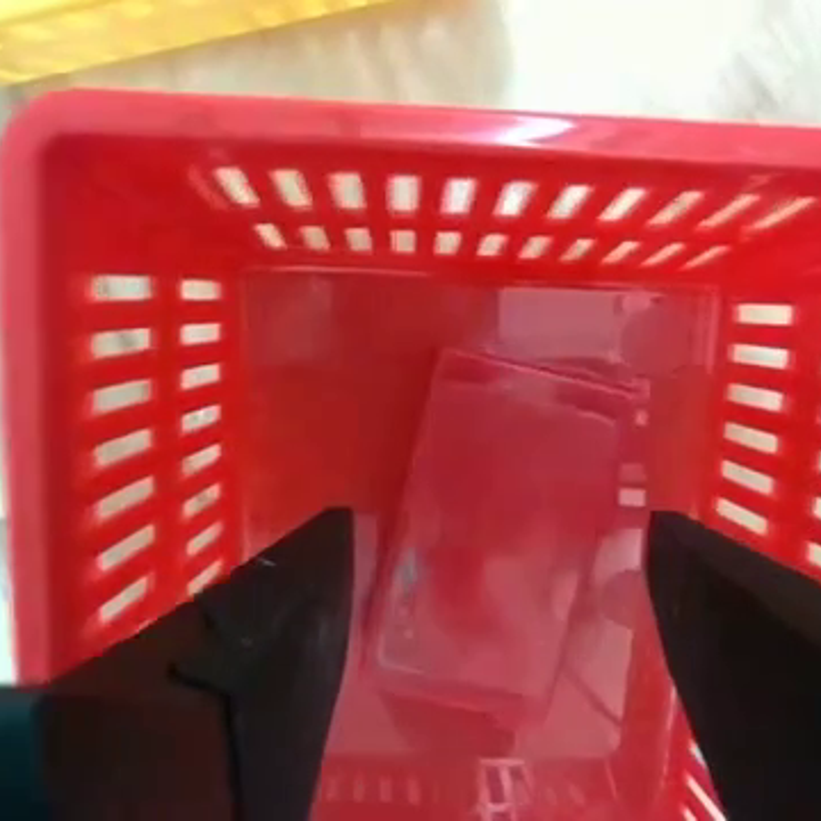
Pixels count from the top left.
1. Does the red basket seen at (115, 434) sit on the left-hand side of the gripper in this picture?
Yes.
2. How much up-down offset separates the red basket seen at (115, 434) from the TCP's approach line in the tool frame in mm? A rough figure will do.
up: 19
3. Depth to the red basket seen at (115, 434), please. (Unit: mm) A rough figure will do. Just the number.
97
